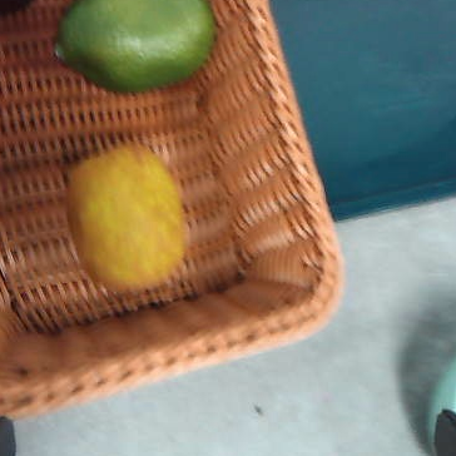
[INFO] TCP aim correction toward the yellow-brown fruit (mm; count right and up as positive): (-49, +10)
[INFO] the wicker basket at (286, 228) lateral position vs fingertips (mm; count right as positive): +29
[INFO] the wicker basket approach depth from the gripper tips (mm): 185
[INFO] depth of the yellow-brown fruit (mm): 268
